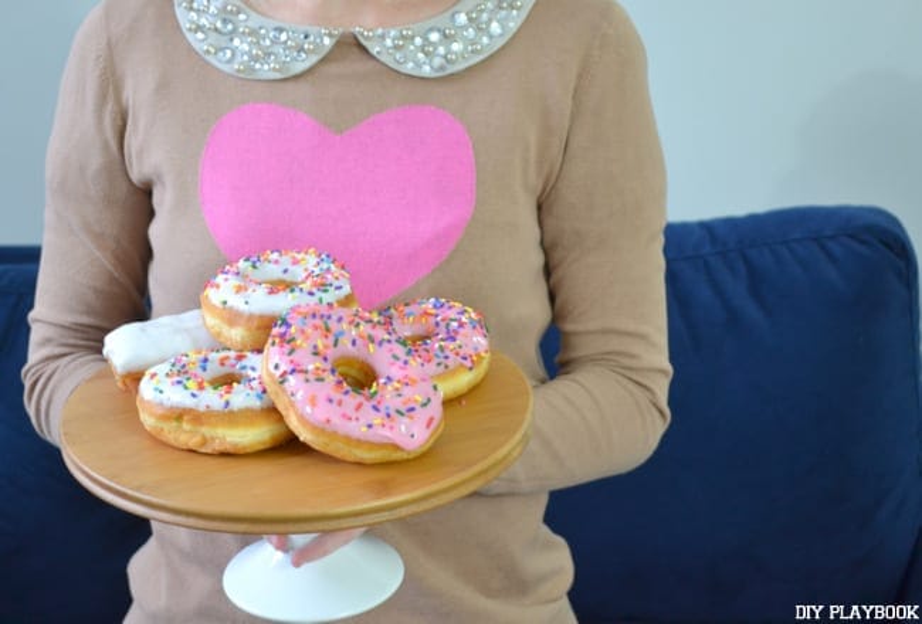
Q1. Any idea how far the glazed donut @ (349, 386) is from the pink felt heart @ (342, 189) (inches)? Roughly is fine. Don't use digits.
A1. eight inches

Q2. How big is the stack of donuts along its longest side (inches)? Roughly is fine. Don't use digits.
A2. ten inches

Q3. Determine the physical width of the glazed donut @ (349, 386). Use inches. Roughly is fine. Don't use digits.
A3. five inches

